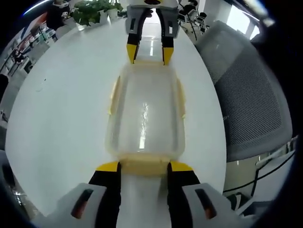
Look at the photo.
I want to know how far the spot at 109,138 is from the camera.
~15.5 centimetres
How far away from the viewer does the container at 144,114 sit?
~14.7 centimetres
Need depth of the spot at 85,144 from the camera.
~15.1 centimetres
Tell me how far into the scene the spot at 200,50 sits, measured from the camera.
~30.4 centimetres
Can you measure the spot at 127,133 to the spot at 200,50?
~41.1 centimetres
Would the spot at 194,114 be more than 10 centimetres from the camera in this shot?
yes
